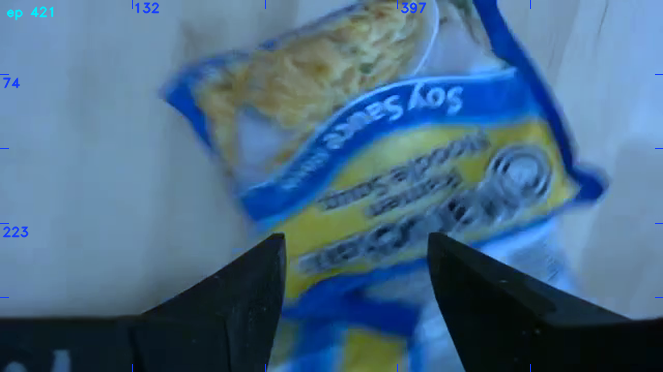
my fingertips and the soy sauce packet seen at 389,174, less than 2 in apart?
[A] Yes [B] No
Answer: [A]
